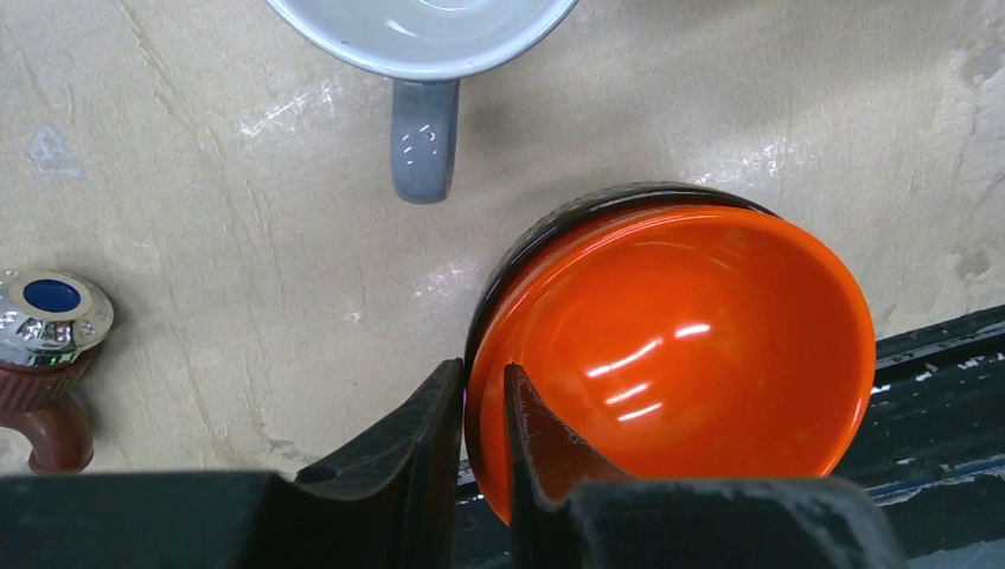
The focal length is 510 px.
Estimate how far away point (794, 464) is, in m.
0.152
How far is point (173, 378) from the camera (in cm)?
21.8
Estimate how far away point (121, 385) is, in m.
0.218
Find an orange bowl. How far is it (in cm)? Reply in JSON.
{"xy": [682, 323], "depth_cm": 16.3}
